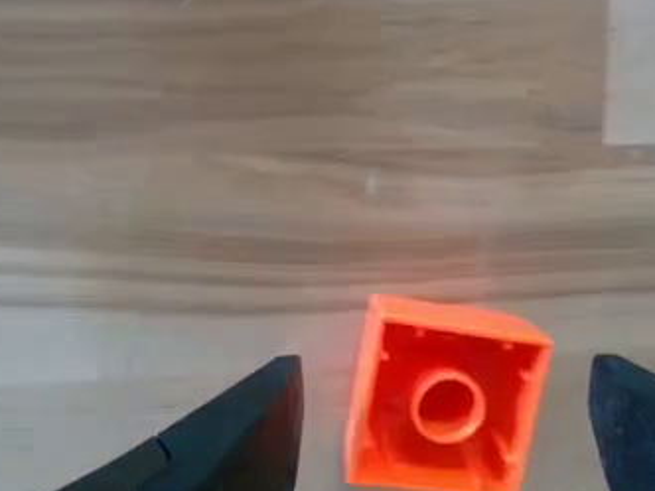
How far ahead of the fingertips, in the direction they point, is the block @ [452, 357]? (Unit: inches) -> 0.4 inches forward.
